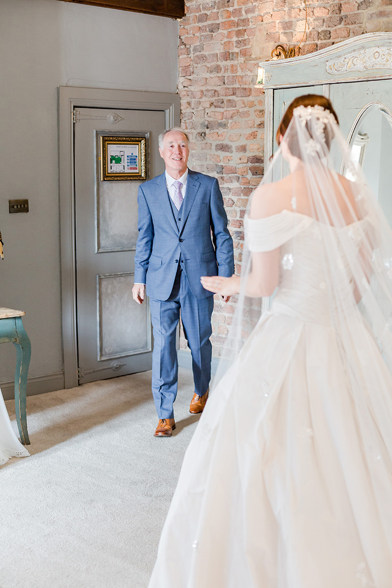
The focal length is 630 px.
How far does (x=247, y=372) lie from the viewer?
80.8 inches

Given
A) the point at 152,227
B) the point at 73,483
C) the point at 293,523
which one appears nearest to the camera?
the point at 293,523

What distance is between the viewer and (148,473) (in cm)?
330

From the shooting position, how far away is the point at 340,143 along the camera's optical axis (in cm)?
212

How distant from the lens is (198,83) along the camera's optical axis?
494 cm

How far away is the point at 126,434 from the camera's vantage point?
3.83 meters

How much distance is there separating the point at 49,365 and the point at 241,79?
2.53 metres

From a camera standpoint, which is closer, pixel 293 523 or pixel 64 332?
pixel 293 523

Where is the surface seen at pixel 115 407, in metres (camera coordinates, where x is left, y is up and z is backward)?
(0.55, -0.77, -4.30)

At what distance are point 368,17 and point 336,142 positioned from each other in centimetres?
214

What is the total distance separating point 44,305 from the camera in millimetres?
4516

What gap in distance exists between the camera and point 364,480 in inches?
73.9

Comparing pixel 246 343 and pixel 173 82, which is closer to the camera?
pixel 246 343

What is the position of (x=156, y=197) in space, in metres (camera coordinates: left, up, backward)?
(0.24, 0.58, -3.76)

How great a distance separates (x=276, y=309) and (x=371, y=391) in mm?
409

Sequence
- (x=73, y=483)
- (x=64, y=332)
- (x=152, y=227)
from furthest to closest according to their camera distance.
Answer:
(x=64, y=332) → (x=152, y=227) → (x=73, y=483)

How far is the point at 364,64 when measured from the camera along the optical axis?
344cm

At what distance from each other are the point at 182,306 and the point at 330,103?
1.99m

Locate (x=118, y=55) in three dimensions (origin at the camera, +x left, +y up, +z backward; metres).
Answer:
(0.58, 1.79, -4.71)

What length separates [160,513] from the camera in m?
2.89

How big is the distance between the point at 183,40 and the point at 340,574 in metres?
4.29

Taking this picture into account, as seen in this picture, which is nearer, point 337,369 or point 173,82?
point 337,369

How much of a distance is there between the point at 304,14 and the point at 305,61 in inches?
27.6
